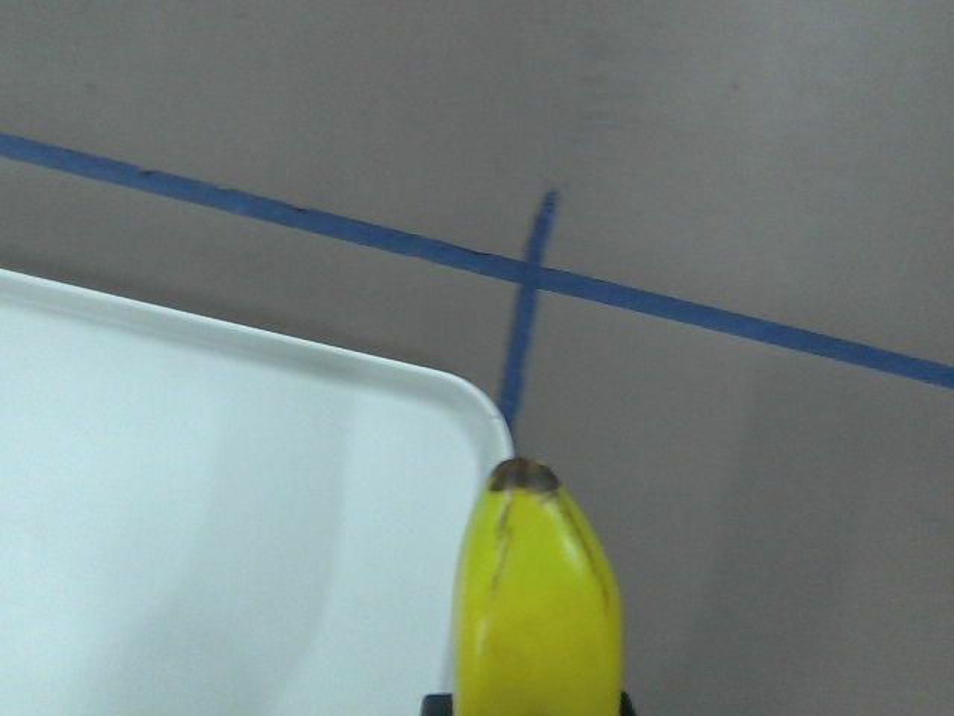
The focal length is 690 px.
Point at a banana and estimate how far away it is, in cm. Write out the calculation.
Location: (538, 622)
Edge pixels: (455, 586), (616, 586)
Size in pixels = 616 - 455 = 161 px
Real size ~ 3.0 cm
Depth = focal length * real size / size in pixels = 690 * 3.0 / 161 = 12.9 cm
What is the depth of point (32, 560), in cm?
26.6
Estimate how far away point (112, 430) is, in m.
0.274
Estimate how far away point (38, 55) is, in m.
0.290
